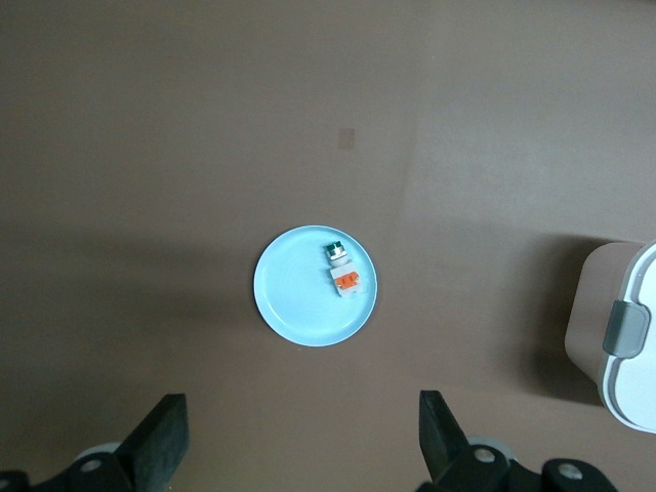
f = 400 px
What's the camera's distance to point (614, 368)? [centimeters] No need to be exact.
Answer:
45
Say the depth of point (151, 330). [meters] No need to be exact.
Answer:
0.63
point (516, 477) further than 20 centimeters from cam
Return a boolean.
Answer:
False
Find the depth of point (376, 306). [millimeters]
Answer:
610
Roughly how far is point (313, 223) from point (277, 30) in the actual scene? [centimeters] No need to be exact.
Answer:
28
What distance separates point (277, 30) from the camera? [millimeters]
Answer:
563
